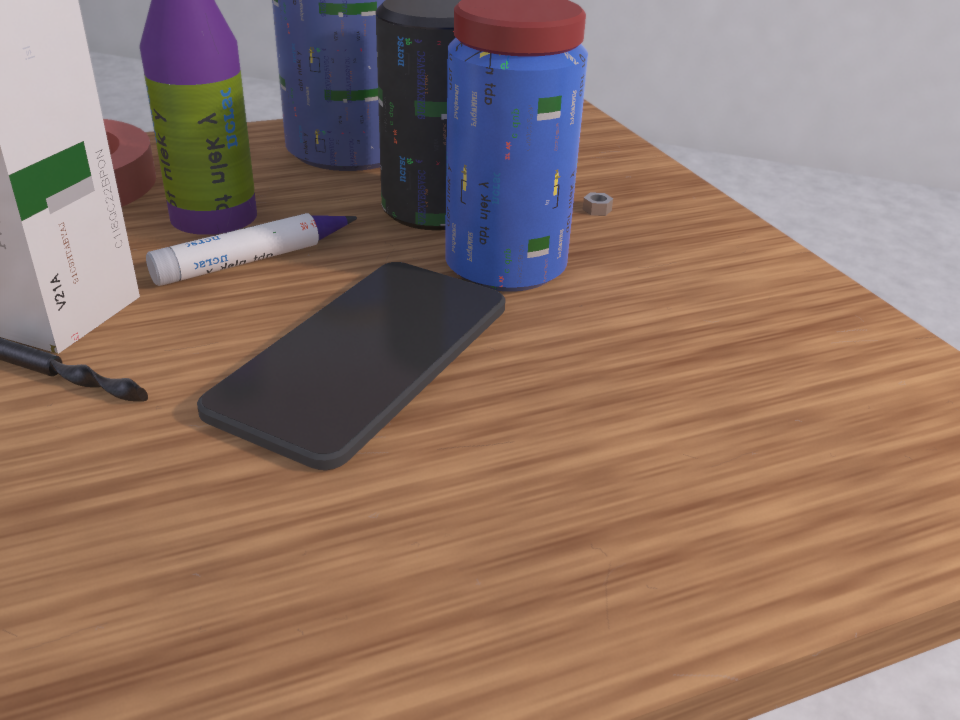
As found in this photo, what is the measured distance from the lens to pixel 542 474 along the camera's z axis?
1.175 ft

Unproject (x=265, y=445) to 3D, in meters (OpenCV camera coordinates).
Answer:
(-0.087, 0.034, 0.362)

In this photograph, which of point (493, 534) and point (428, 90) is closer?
point (493, 534)

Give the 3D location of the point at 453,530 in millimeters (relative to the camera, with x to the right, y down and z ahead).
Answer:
(-10, 63, 331)

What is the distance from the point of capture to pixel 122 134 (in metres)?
0.582

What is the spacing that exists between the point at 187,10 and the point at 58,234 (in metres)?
0.144

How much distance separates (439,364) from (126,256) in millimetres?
169

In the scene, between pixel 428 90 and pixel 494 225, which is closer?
pixel 494 225

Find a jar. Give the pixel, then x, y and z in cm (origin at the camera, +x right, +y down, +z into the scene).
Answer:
[513,139], at (1.6, -10.4, 42.5)

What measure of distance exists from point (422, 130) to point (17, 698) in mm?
341

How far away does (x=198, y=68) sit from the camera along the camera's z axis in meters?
0.469

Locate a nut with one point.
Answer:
(597, 204)

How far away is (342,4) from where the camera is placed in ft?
1.772

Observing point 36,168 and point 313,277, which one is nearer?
point 36,168

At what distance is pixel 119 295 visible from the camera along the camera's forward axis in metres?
0.445

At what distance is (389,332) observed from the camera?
42.6 cm

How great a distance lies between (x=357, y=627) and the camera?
29.3cm

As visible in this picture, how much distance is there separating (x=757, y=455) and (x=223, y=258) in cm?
28.8

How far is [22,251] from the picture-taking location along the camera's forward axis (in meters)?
0.387
